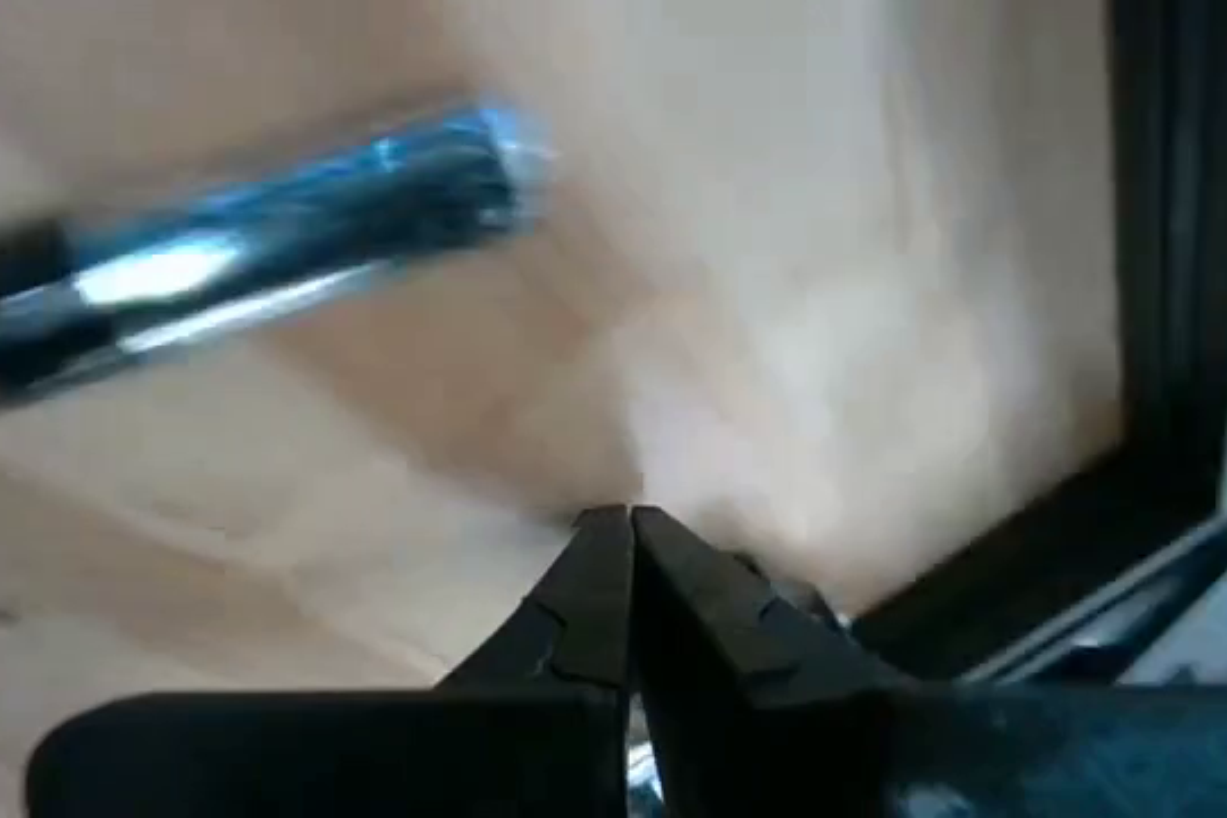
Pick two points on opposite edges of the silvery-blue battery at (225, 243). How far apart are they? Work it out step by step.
Actual span ≈ 1.1 cm
Opposite edges: (208, 191), (252, 323)
Span in pixels = √((252 − 208)² + (323 − 191)²) = 139 px
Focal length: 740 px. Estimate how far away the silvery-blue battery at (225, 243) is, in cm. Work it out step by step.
Depth = focal length × actual span ÷ span in pixels = 740 × 1.1 ÷ 139 = 5.9 cm
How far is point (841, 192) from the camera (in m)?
0.086
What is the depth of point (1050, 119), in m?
0.089
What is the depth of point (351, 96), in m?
0.064
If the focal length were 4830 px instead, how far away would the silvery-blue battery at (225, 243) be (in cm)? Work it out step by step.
Depth = focal length × actual span ÷ span in pixels = 4830 × 1.1 ÷ 139 = 38.2 cm
